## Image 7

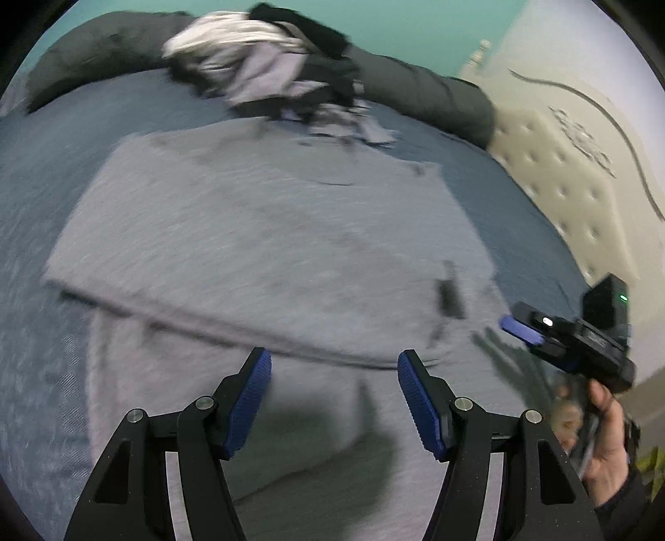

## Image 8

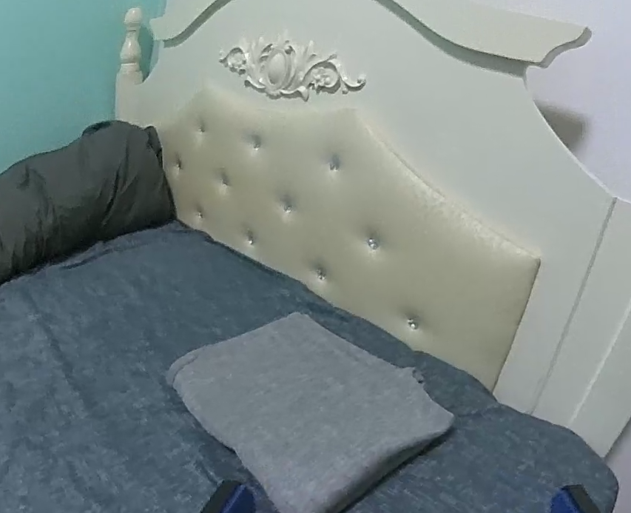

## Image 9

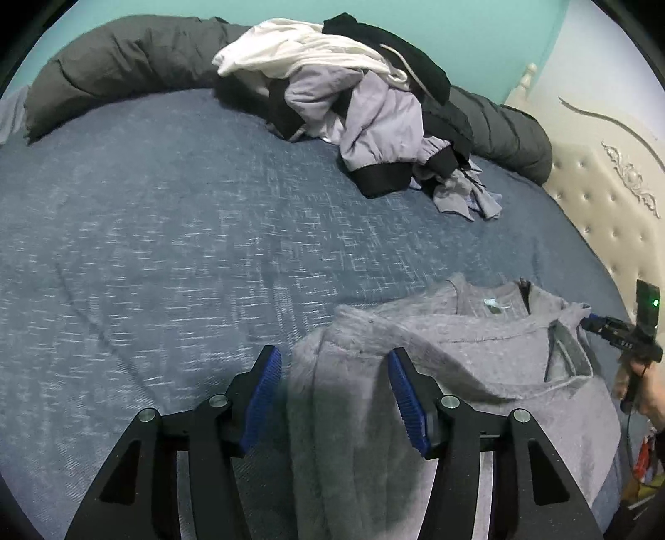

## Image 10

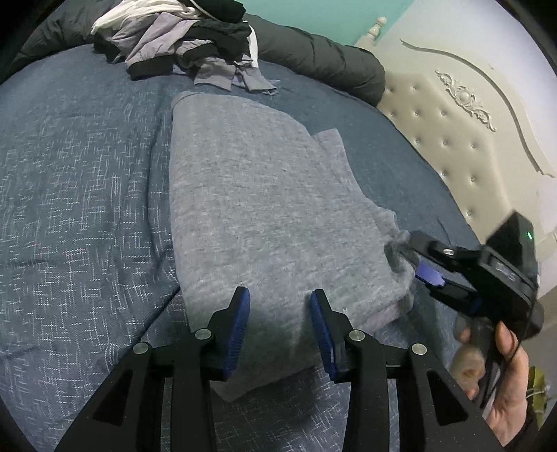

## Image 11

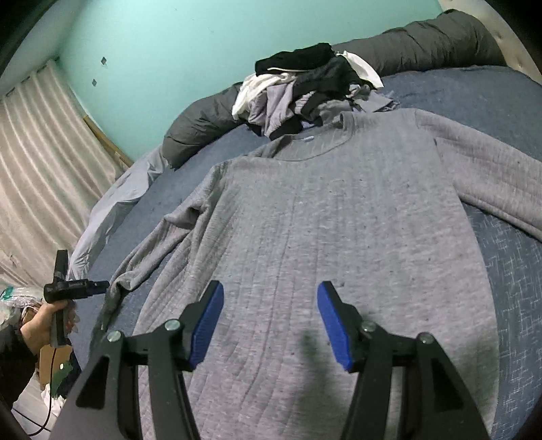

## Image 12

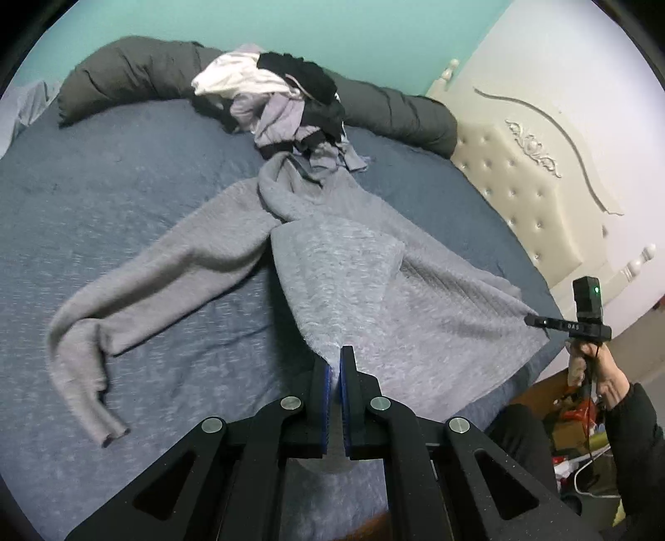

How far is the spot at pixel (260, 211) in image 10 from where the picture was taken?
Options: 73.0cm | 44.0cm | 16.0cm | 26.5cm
16.0cm
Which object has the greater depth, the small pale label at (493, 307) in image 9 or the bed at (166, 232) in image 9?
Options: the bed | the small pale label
the small pale label
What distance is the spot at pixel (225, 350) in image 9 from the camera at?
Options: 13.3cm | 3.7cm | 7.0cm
13.3cm
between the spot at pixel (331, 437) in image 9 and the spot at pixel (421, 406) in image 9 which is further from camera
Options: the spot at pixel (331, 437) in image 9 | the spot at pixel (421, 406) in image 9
the spot at pixel (331, 437) in image 9
